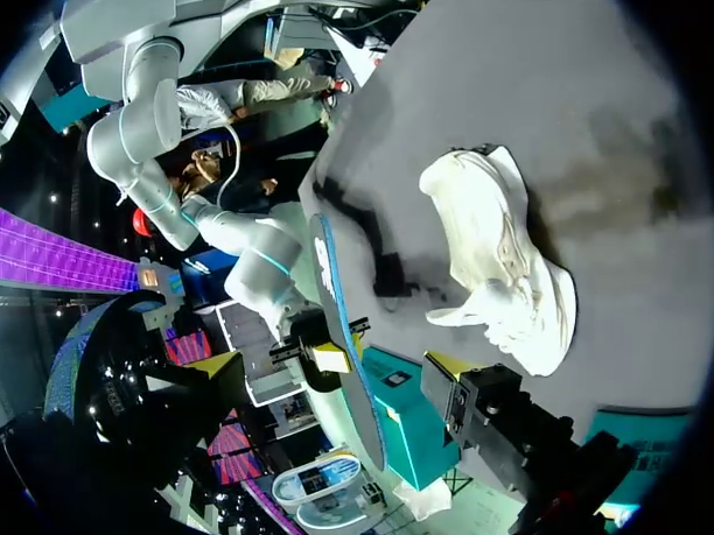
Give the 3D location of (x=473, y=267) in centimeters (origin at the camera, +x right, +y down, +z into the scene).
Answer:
(11.4, 0.0, 22.4)

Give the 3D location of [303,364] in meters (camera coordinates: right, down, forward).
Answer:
(-0.069, 0.128, 0.304)

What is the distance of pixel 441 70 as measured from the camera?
0.26 meters

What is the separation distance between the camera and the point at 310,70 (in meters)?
1.90

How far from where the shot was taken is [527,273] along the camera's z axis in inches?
7.46

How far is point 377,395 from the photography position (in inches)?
18.45

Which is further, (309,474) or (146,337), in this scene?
(146,337)

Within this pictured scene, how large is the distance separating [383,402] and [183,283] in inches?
257.66

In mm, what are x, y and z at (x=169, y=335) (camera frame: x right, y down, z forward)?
(-5198, 1911, 5259)

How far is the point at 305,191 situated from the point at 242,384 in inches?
34.82

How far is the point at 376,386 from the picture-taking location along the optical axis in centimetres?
50.7

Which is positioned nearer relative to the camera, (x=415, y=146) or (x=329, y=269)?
(x=329, y=269)

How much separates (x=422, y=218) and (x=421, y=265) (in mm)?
90

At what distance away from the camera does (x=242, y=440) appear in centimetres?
544.9

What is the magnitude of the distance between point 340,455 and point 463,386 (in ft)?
21.27

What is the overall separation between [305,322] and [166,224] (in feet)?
1.80

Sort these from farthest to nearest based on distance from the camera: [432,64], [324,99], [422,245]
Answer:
[324,99] > [422,245] > [432,64]

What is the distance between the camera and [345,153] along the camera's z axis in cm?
56.5

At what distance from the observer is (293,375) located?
6872 millimetres

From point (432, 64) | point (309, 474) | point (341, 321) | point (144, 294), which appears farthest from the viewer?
point (144, 294)

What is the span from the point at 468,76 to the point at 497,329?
320mm

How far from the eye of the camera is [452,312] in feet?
0.59

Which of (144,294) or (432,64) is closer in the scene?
(432,64)
